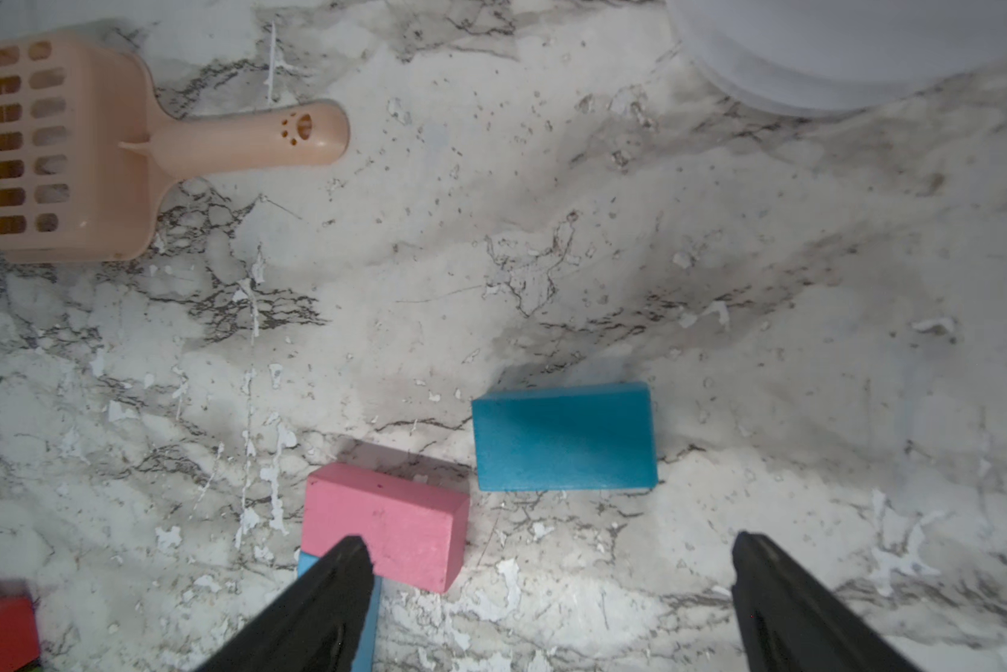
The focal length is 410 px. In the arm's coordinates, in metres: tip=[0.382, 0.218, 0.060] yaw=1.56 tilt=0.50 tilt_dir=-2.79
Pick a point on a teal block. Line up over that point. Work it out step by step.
Teal block: pixel (562, 436)
Spot straight below the gripper: (566, 500)
Gap right in the image: about -0.001 m
Gap up in the image: about 0.019 m
Image right, in the arm's axes = (cos(yaw), sin(yaw)) = (cos(1.56), sin(1.56)) = (0.011, 1.000)
Image up, in the arm's axes = (-sin(yaw), cos(yaw)) = (-1.000, 0.011)
Move = gap right * image right + gap up * image up = -0.001 * (0.011, 1.000) + 0.019 * (-1.000, 0.011) = (-0.019, -0.001) m
Target = tip + move = (0.382, 0.218) + (-0.019, -0.001) = (0.363, 0.217) m
Length of the move = sqrt((-0.019)^2 + (-0.001)^2) = 0.019 m
Lined up already (within 0.02 m)? 0.019 < 0.02, so yes
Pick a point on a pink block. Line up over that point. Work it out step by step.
Pink block: pixel (386, 524)
Spot straight below the gripper: (566, 500)
Gap right in the image: about -0.066 m
Gap up in the image: about -0.015 m
Image right, in the arm's axes = (cos(yaw), sin(yaw)) = (cos(1.56), sin(1.56)) = (0.011, 1.000)
Image up, in the arm's axes = (-sin(yaw), cos(yaw)) = (-1.000, 0.011)
Move = gap right * image right + gap up * image up = -0.066 * (0.011, 1.000) + (-0.015) * (-1.000, 0.011) = (0.014, -0.066) m
Target = tip + move = (0.382, 0.218) + (0.014, -0.066) = (0.396, 0.152) m
Length of the move = sqrt(0.014^2 + (-0.066)^2) = 0.067 m
Lined up already (within 0.02 m)? 0.067 >= 0.02, so no
